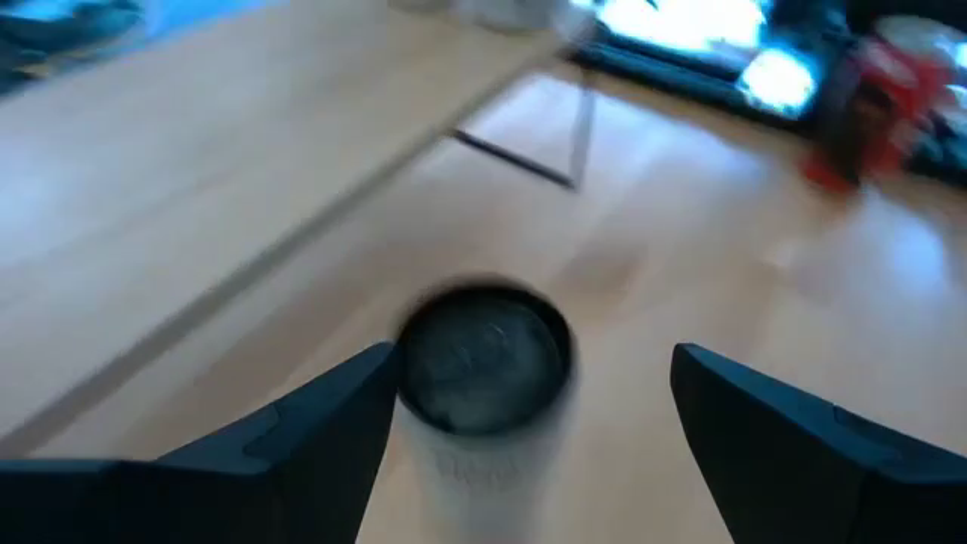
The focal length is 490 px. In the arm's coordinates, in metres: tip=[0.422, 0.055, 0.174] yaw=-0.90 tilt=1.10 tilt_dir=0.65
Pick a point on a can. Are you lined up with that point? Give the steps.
Can: at (895, 74)
Going straight down, the gripper lands at: (523, 421)
Gap right in the picture ≈ 0.281 m
Gap up in the picture ≈ 0.276 m
Picture right, in the arm's axes = (cos(yaw), sin(yaw)) = (cos(-0.90), sin(-0.90)) = (0.622, -0.783)
Picture up, in the arm's axes = (-sin(yaw), cos(yaw)) = (0.783, 0.622)
Move = gap right * picture right + gap up * picture up = 0.281 * (0.622, -0.783) + 0.276 * (0.783, 0.622) = (0.391, -0.048) m
Target = tip + move = (0.422, 0.055) + (0.391, -0.048) = (0.813, 0.007) m
Distance to move = sqrt(0.391^2 + (-0.048)^2) = 0.394 m
Lined up (within 0.02 m)? 0.394 >= 0.02, so no
